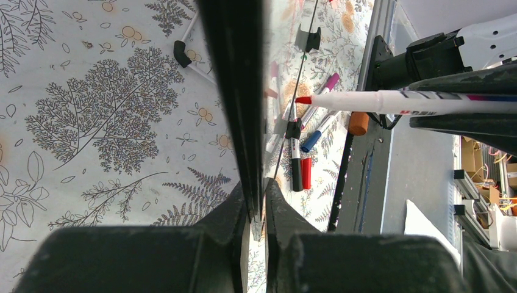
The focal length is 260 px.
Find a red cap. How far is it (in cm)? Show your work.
Pixel: (307, 161)
Opposite edges: (306, 158), (306, 189)
Size in the image = 189 − 158 = 31 px
True size ≈ 4.0 cm
Depth = focal length × true size / size in the image = 260 × 4.0 / 31 = 33.5 cm
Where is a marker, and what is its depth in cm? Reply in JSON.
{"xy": [383, 102], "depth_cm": 10.8}
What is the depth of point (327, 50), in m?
0.431
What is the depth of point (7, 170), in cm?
16.8
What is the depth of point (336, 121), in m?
0.416
